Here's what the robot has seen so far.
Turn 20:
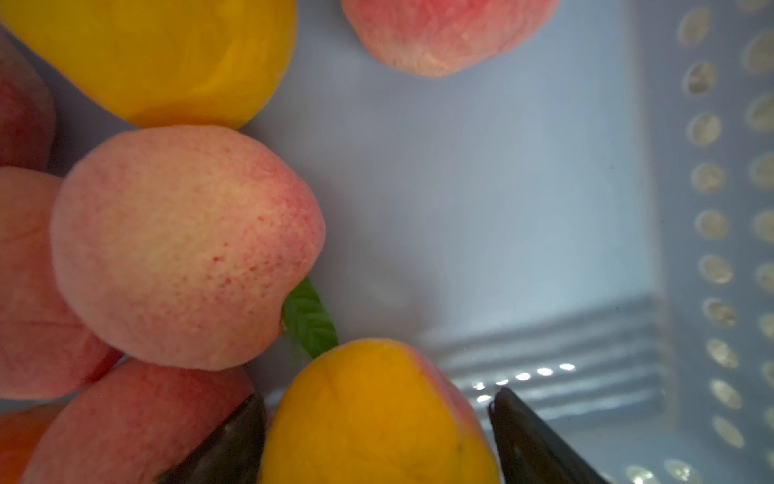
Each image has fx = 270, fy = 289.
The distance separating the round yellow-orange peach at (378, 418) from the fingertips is 37mm.
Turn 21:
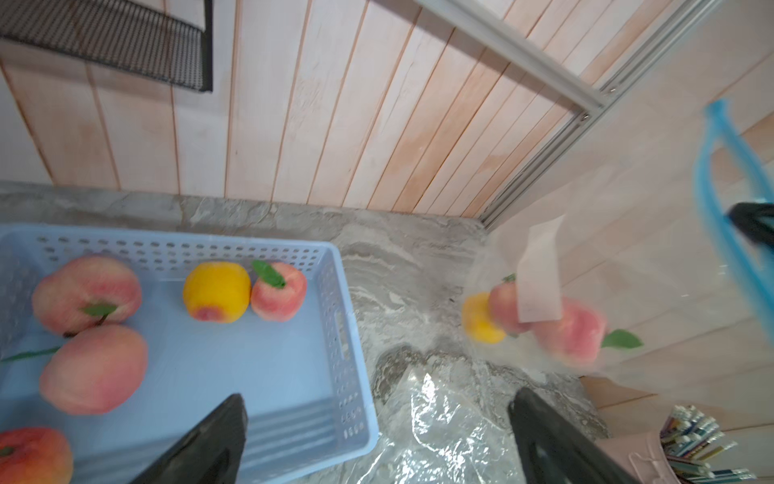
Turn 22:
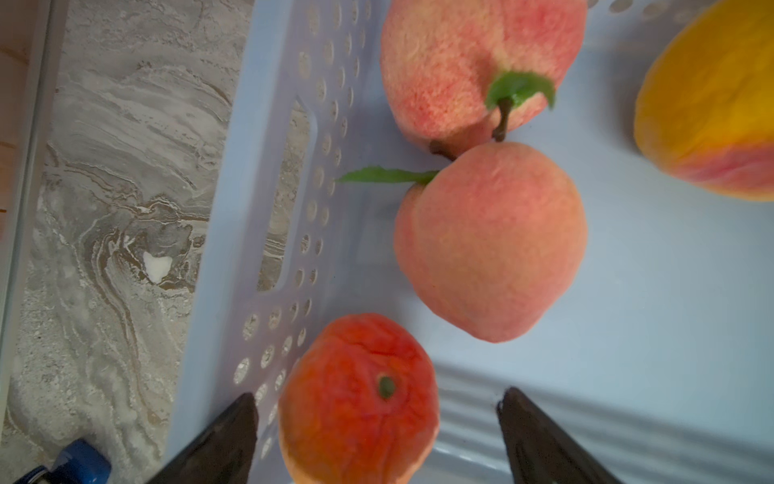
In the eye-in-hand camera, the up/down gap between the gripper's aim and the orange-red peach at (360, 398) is 6mm up.
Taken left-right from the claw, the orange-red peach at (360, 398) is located 7mm to the left.
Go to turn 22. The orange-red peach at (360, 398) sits 89mm from the camera.
